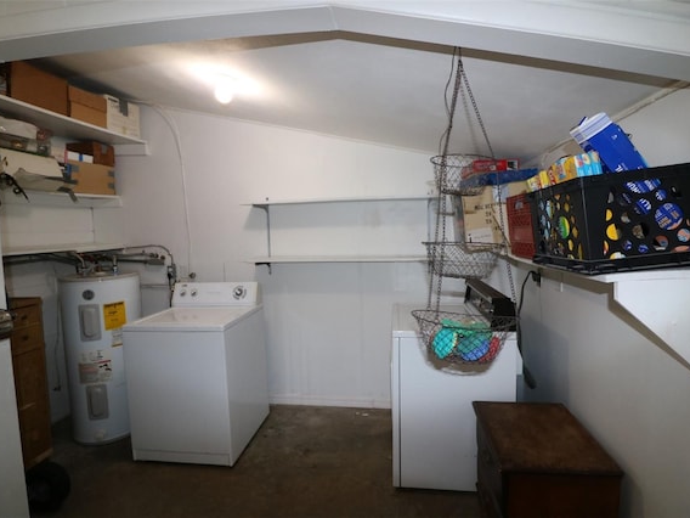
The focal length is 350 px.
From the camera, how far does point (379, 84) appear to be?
1486 mm

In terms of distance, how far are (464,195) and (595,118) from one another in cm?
79

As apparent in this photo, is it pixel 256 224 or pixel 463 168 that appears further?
pixel 256 224

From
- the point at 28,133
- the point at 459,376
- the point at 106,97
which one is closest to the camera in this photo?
the point at 459,376

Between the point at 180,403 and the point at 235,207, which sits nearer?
the point at 180,403

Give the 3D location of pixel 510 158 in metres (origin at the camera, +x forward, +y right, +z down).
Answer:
(2.19, 1.05, -0.63)

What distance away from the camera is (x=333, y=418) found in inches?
105

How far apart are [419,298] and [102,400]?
2340mm

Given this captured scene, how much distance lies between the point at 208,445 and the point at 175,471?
25 centimetres

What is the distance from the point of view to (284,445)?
238 centimetres

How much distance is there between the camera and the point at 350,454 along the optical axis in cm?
226

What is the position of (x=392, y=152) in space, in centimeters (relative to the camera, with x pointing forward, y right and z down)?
(262, 36, -79)

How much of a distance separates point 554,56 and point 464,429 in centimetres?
168

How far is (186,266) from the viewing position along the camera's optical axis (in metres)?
2.97

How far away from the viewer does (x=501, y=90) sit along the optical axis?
1312 mm

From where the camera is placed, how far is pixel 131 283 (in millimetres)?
2586

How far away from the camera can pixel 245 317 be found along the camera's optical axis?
7.89 feet

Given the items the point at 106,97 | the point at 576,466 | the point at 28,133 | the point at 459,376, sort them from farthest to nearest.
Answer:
the point at 106,97 → the point at 28,133 → the point at 459,376 → the point at 576,466

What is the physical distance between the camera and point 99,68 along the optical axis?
2224 millimetres

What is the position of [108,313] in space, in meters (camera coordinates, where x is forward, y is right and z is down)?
(2.47, -1.62, 0.37)

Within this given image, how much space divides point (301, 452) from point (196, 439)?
657 mm

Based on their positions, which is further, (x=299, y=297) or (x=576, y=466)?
(x=299, y=297)

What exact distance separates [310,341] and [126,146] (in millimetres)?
2184
